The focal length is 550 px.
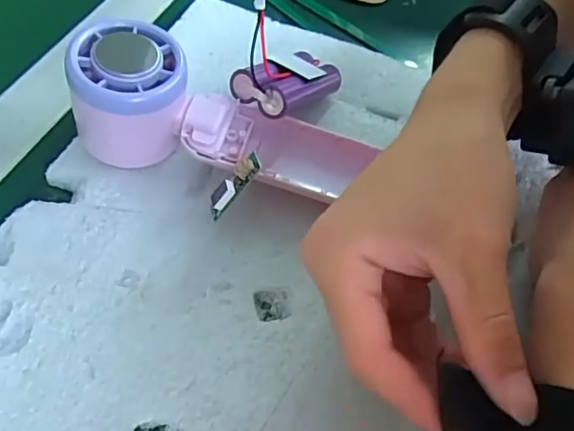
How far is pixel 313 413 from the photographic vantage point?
0.230m

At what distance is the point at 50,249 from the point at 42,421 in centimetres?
7.9

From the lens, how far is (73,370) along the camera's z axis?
231 millimetres

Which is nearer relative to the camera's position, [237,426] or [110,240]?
[237,426]

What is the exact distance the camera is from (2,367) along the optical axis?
228 mm

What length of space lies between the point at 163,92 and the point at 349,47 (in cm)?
15.3

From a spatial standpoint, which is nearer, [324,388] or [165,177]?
[324,388]

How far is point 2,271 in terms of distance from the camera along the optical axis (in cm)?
25.2

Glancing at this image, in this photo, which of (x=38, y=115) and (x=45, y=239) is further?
(x=38, y=115)

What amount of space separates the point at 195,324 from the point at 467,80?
0.513ft

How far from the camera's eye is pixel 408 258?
0.611ft

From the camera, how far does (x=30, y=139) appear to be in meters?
0.312

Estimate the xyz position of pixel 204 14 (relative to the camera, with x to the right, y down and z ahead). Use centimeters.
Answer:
(-5.6, -13.6, 37.2)

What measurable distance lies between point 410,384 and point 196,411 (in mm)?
97

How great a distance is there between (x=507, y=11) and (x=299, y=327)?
16.7 centimetres

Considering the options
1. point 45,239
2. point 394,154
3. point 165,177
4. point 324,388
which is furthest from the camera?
point 165,177

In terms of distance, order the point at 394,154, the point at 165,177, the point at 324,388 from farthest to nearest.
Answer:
1. the point at 165,177
2. the point at 324,388
3. the point at 394,154

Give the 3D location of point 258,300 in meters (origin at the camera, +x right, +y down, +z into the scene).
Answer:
(-0.014, 0.041, 0.266)

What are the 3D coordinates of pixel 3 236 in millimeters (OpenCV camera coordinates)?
(-137, 10, 264)

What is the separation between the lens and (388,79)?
35.0 cm

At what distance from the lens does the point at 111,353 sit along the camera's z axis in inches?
9.32

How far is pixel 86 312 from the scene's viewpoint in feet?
0.809

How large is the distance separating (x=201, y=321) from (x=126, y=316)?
0.110ft
